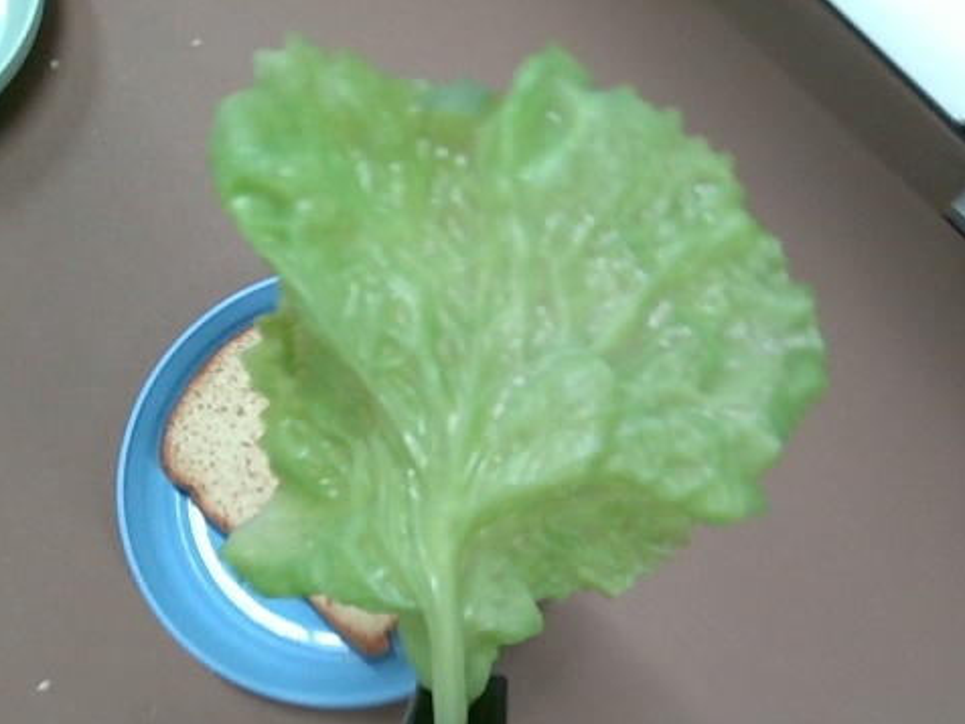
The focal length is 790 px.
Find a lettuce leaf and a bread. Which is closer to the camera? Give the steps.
Lettuce leaf: at (538, 359), depth ≈ 13.0 cm
Bread: at (213, 457), depth ≈ 35.4 cm
Compare the depths: 13.0 < 35.4
Closer to the camera: lettuce leaf
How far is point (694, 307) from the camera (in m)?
0.13
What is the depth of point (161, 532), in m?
0.35
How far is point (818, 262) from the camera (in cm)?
42.3
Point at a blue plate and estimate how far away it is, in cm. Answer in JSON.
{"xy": [272, 647], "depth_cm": 34.6}
